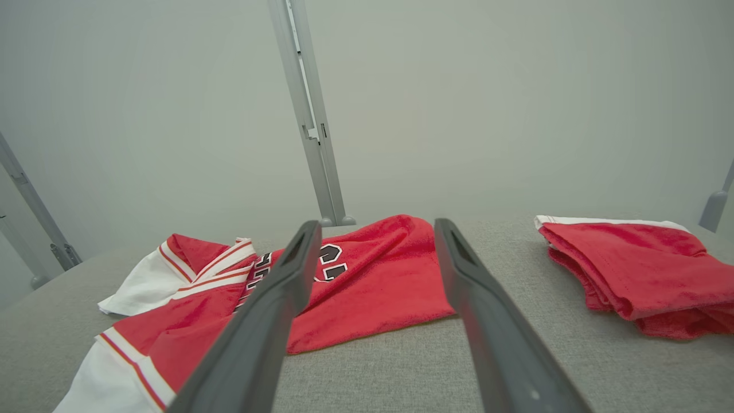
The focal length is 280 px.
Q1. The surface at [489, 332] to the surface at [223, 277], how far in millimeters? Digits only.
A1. 325

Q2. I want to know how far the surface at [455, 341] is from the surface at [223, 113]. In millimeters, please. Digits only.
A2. 750

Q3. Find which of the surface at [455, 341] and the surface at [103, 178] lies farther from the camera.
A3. surface at [103, 178]

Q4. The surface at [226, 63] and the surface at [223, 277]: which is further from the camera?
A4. surface at [226, 63]

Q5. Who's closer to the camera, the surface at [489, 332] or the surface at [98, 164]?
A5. surface at [489, 332]

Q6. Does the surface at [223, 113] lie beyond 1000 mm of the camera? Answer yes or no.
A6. No.

